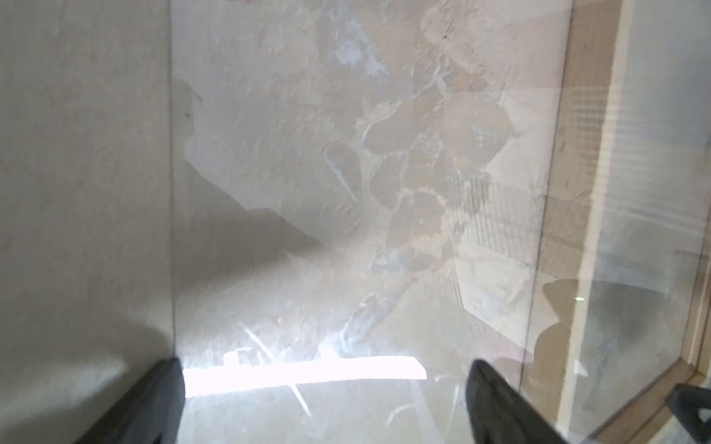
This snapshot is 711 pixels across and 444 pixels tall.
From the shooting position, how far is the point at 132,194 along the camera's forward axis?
78mm

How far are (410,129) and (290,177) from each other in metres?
0.05

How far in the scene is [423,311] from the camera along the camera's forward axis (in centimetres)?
15.2

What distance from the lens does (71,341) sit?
7.8 centimetres

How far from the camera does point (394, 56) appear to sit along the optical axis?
0.11 m

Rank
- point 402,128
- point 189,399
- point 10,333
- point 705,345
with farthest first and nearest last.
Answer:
point 705,345 > point 402,128 > point 189,399 > point 10,333

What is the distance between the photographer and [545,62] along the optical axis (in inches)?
6.48

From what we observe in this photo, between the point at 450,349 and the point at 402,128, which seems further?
the point at 450,349

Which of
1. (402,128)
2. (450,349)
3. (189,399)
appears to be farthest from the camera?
(450,349)

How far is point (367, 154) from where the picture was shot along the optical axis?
11.7 centimetres

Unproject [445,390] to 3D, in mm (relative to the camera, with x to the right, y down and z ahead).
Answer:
(39, 69, 172)

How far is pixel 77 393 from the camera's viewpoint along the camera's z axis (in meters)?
0.08

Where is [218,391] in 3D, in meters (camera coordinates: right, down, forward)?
(-0.039, 0.044, 0.104)

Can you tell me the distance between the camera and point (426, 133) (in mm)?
131

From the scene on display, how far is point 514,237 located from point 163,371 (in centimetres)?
15.6

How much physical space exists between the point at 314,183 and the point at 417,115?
46mm

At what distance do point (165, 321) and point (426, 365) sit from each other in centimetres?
11.0

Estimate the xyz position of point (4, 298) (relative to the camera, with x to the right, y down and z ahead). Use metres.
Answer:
(-0.072, 0.015, 0.069)

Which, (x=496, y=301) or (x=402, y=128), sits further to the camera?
(x=496, y=301)

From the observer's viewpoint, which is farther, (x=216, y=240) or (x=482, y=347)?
(x=482, y=347)

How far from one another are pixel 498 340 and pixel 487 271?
0.04 meters

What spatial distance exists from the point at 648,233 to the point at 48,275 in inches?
14.21

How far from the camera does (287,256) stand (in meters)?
0.11
